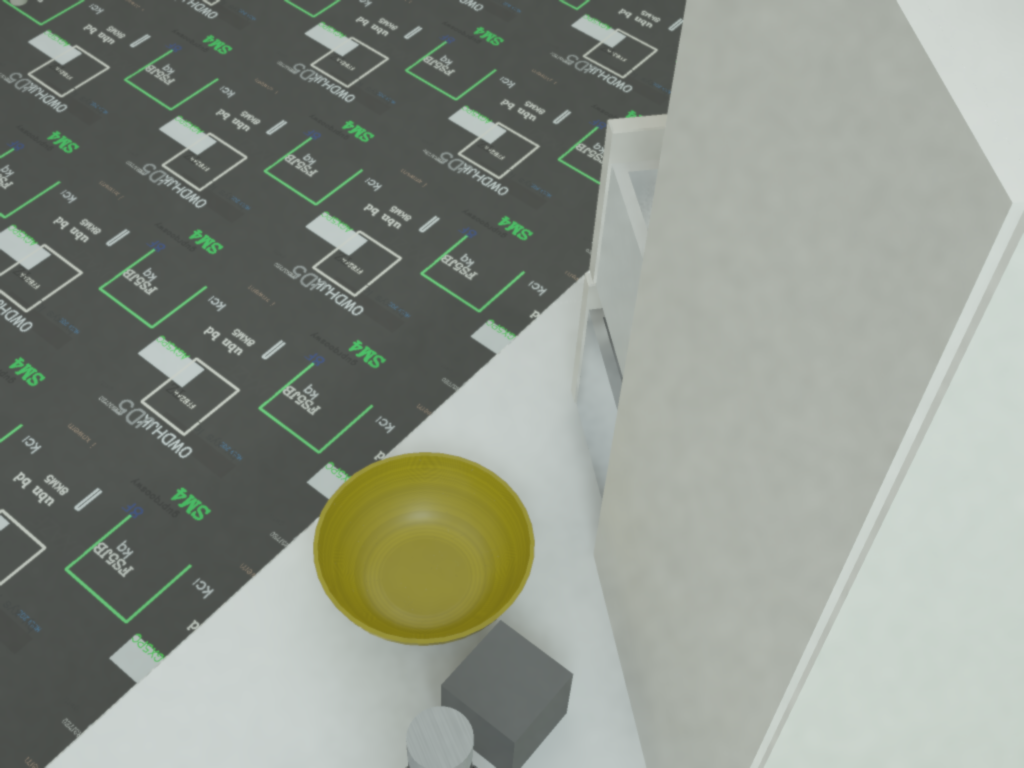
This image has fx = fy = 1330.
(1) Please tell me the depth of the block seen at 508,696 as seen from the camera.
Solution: Along the camera's viewing axis, the block seen at 508,696 is 0.793 meters out.
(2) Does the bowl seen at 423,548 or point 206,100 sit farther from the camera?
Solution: Of the pair the bowl seen at 423,548 and point 206,100, the one farther out is point 206,100.
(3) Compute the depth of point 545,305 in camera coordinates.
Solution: The distance from the camera to point 545,305 comes out to 1.868 meters.
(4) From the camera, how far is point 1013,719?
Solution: As far as I can tell, point 1013,719 is 0.604 meters from the camera.
